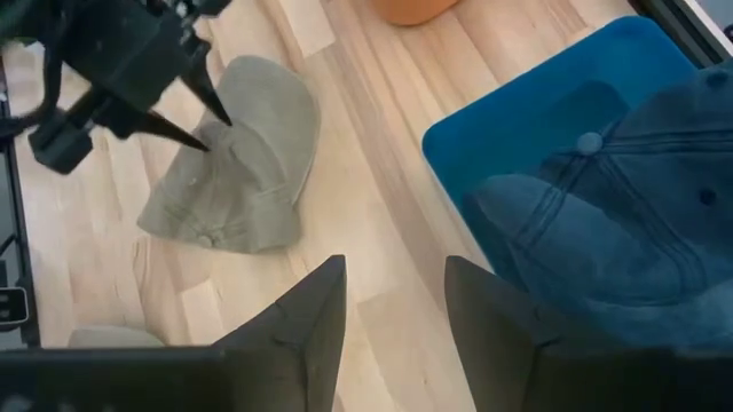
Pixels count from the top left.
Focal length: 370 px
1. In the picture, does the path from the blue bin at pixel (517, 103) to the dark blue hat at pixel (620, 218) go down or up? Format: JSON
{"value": "down"}
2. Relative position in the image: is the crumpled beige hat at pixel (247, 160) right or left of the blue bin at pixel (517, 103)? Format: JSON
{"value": "left"}
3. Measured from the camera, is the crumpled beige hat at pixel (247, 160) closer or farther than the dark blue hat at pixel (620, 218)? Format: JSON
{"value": "farther"}
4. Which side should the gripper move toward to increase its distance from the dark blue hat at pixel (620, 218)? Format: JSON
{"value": "left"}
